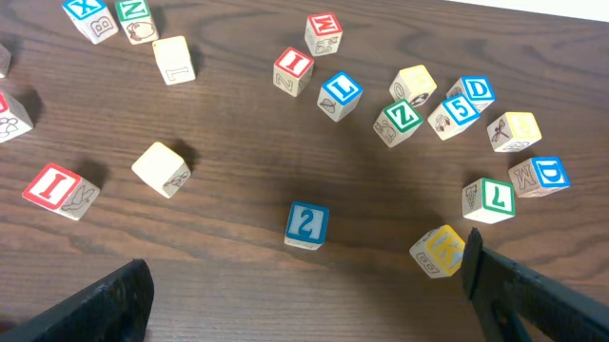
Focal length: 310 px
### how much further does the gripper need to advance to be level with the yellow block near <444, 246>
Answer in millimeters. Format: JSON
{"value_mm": 126}

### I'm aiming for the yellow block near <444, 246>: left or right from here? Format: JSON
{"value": "right"}

